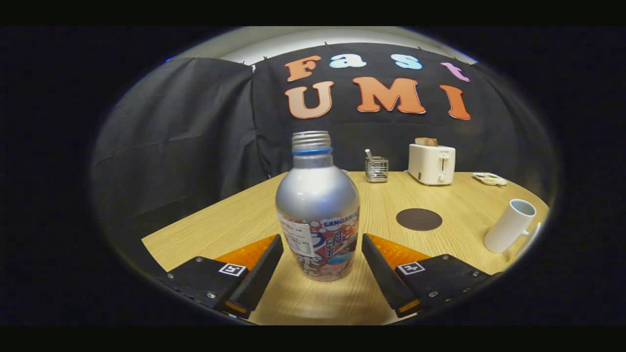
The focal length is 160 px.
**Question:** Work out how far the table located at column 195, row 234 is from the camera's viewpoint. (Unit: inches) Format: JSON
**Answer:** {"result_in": 10.7}

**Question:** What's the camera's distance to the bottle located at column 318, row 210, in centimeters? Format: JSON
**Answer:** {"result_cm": 11.0}

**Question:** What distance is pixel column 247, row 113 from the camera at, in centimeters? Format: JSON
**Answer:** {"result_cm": 108.0}

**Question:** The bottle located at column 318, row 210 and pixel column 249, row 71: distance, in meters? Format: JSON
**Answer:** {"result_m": 1.554}

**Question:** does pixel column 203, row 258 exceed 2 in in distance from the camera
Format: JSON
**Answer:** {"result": true}

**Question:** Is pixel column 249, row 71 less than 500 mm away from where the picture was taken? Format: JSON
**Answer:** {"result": false}

